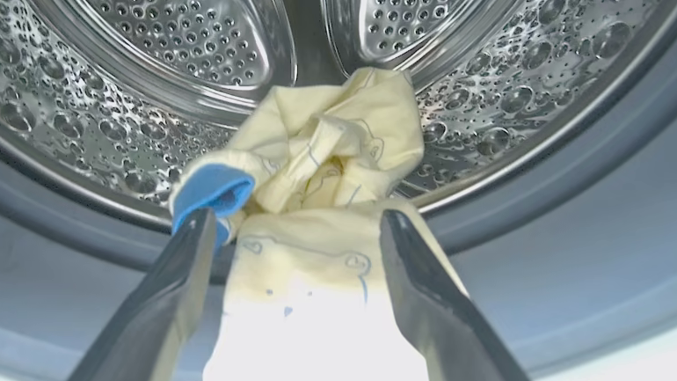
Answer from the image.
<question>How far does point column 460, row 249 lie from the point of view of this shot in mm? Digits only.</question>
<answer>193</answer>
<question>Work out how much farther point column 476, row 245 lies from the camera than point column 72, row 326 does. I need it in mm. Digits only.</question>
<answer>34</answer>
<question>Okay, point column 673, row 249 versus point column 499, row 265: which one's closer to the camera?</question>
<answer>point column 673, row 249</answer>
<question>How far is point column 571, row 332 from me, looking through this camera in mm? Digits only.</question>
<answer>147</answer>
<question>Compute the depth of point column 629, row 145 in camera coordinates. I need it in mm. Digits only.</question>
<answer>159</answer>
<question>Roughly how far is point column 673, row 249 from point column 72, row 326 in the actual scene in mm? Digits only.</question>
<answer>202</answer>
